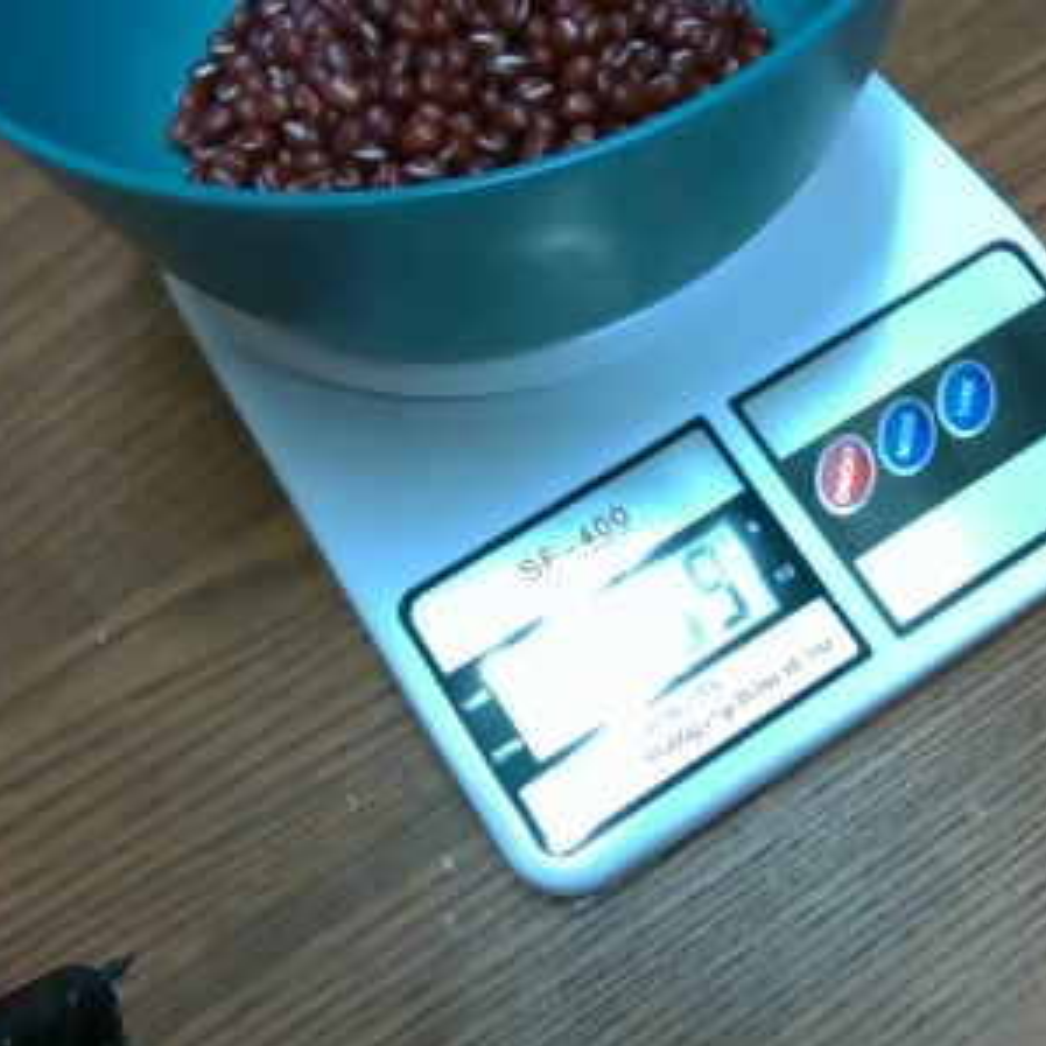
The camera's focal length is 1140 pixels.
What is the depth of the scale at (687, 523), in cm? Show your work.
Actual size ≈ 15.1 cm
Edge pixels: (353, 604), (1006, 203)
Size in pixels = √((1006 − 353)² + (604 − 203)²) = 766 px
Distance = focal length × actual size ÷ size in pixels = 1140 × 15.1 ÷ 766 = 22.5 cm
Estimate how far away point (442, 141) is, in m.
0.207
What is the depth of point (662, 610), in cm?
20.6
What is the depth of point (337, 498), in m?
0.216
